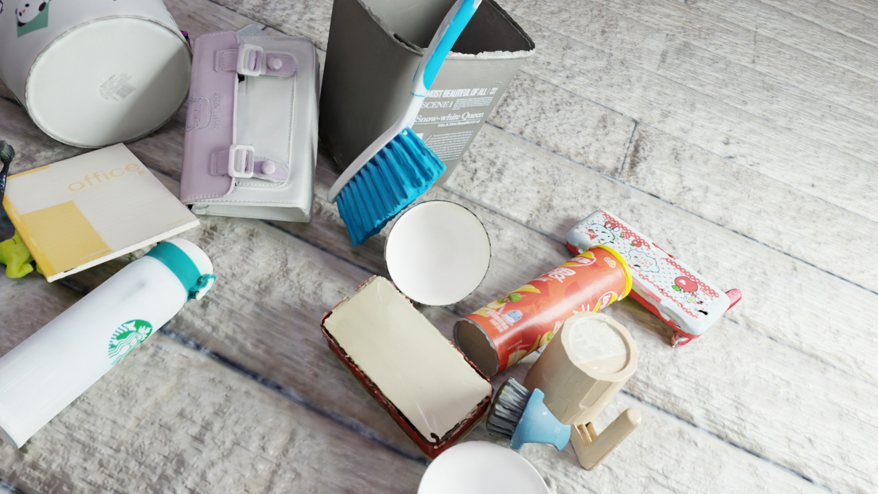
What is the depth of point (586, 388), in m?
0.576
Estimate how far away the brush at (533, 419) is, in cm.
56.7
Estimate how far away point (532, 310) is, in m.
0.659
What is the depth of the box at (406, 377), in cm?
59.9
